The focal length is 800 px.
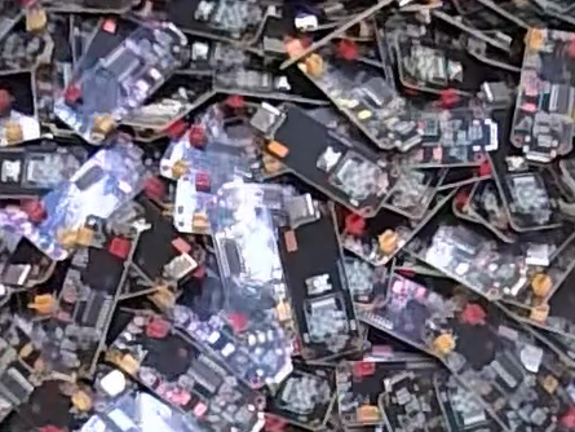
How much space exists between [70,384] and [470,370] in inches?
4.87

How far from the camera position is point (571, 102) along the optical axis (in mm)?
255

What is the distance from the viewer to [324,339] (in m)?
0.242

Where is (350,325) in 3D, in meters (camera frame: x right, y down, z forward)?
(0.020, 0.034, 0.242)

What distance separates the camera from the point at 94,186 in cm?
26.8

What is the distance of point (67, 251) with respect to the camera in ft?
0.845

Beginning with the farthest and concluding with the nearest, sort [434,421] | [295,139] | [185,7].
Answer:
[185,7]
[295,139]
[434,421]

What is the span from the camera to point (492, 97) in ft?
0.849

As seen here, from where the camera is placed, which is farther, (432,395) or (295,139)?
(295,139)

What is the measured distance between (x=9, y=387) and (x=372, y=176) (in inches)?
5.16

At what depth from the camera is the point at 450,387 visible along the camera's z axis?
23.7cm

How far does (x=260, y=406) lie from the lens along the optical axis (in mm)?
247

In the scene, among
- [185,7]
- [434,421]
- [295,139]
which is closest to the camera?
[434,421]

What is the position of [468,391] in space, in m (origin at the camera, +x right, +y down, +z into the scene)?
(0.055, 0.054, 0.236)

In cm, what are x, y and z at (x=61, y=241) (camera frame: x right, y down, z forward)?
(-7.0, 0.8, 25.7)

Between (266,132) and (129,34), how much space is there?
0.213 ft

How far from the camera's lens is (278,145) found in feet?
0.852

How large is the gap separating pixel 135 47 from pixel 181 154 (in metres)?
0.043

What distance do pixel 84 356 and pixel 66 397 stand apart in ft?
0.047

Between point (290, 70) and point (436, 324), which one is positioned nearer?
point (436, 324)

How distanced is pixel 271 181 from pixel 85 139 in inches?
2.50

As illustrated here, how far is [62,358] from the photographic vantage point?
0.252 metres
